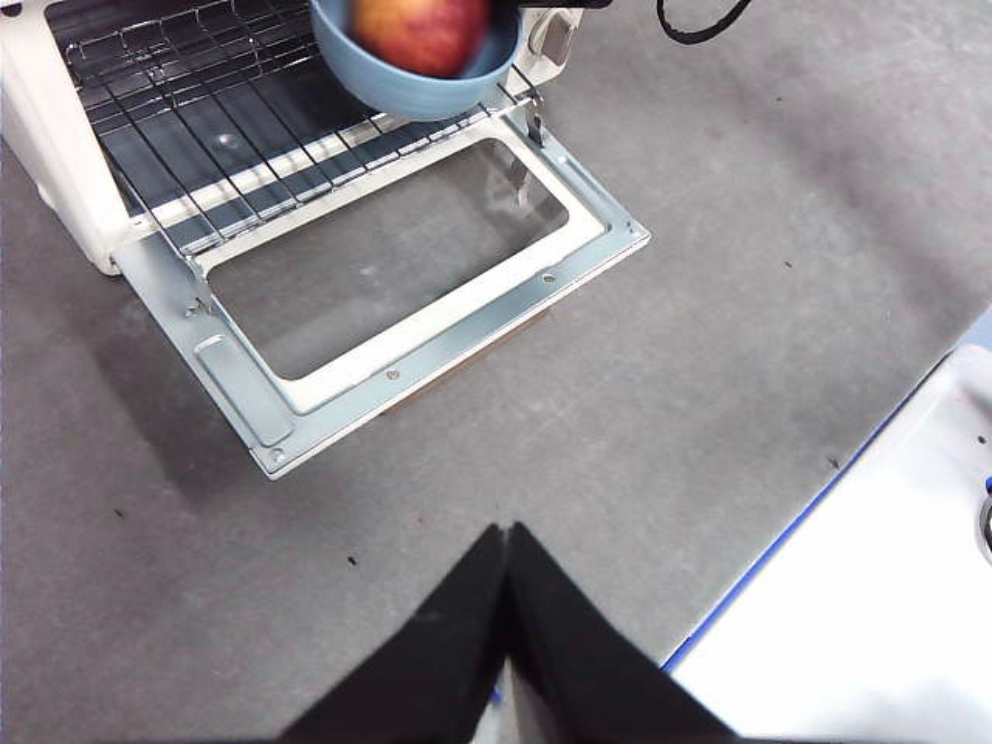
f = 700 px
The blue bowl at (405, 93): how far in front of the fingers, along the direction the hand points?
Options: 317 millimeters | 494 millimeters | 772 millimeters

317 millimeters

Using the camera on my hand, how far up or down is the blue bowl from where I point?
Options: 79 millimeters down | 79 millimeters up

79 millimeters up

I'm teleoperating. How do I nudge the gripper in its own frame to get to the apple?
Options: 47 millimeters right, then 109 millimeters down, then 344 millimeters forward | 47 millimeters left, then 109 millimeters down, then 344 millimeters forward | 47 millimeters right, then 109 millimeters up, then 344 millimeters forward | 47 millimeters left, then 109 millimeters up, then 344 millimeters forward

47 millimeters left, then 109 millimeters up, then 344 millimeters forward

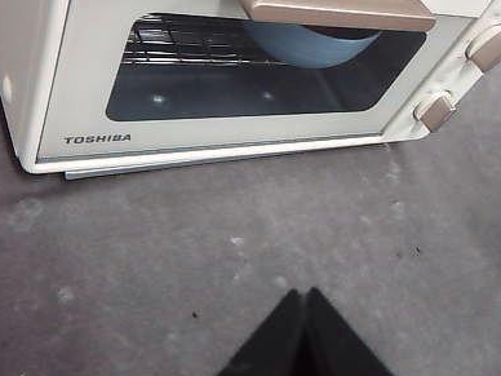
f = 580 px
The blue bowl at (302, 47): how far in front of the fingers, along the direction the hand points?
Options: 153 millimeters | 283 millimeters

283 millimeters

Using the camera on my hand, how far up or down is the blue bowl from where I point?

8 millimeters up.

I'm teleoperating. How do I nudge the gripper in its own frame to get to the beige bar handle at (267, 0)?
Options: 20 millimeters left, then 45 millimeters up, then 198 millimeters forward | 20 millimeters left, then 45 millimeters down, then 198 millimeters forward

20 millimeters left, then 45 millimeters up, then 198 millimeters forward

